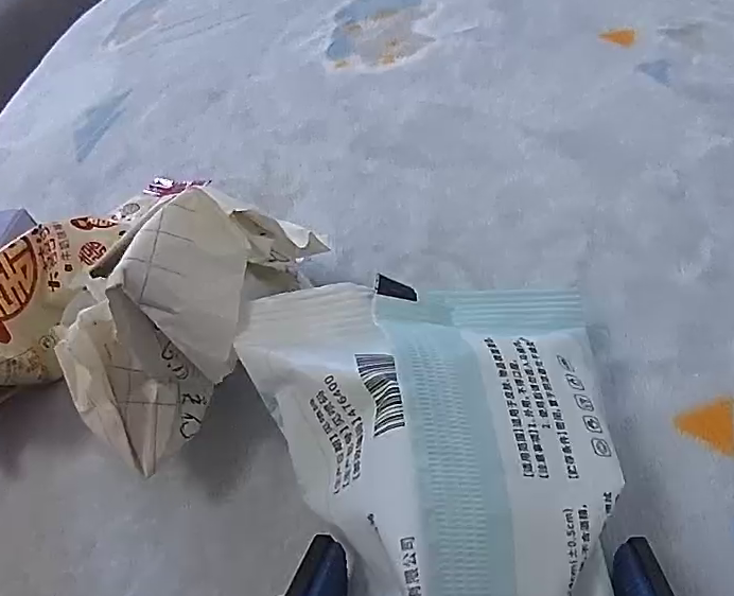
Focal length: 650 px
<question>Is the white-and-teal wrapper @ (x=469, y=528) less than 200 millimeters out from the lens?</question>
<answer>Yes.</answer>
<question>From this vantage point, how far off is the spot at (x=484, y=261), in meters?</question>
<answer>0.173 meters.</answer>
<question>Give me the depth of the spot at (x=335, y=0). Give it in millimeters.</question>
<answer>318 millimeters.</answer>
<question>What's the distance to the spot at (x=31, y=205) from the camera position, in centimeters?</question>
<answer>27.5 centimeters.</answer>
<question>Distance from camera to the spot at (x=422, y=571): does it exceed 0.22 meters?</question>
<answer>No.</answer>
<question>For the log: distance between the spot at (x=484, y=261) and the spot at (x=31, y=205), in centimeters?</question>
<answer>21.8 centimeters.</answer>
